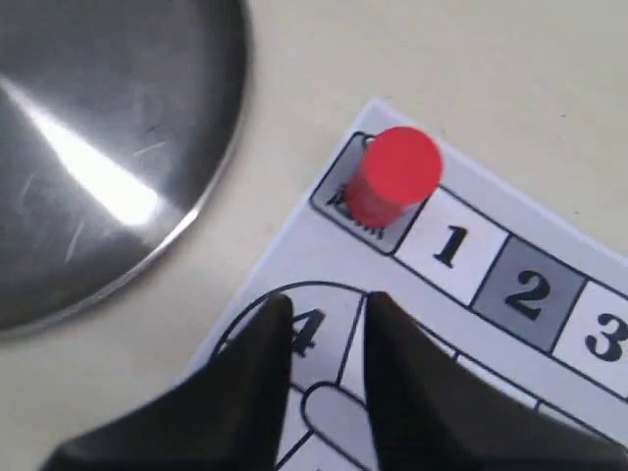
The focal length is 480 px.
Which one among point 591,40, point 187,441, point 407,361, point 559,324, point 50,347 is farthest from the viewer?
point 591,40

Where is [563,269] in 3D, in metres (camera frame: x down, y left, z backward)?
(0.028, -0.133, -0.259)

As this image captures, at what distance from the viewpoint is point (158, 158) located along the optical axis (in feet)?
0.816

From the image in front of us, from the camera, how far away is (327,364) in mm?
237

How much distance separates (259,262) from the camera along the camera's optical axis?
244mm

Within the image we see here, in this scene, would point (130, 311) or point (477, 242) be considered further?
point (477, 242)

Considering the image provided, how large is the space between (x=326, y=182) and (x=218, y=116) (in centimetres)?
6.6

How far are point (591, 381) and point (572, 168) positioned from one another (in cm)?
11.3

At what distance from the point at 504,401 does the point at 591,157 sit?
250mm

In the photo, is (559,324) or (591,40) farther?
(591,40)

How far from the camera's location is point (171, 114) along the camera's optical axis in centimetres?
25.5

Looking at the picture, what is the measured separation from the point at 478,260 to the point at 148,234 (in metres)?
0.169

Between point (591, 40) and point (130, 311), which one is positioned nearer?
point (130, 311)

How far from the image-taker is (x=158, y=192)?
244 mm

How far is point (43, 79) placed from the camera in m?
0.253

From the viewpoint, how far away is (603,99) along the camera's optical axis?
28.4 centimetres

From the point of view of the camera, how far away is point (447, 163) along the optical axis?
26.5 cm

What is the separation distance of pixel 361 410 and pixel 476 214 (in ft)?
0.385

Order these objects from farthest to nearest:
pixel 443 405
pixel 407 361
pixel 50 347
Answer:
pixel 50 347, pixel 407 361, pixel 443 405

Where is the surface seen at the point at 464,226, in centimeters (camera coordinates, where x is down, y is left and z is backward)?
(0.5, -8.1, -25.9)

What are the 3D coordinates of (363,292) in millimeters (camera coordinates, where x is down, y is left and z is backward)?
(39, -26, -246)

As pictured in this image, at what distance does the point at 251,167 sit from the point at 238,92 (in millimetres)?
39

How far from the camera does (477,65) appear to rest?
280 millimetres
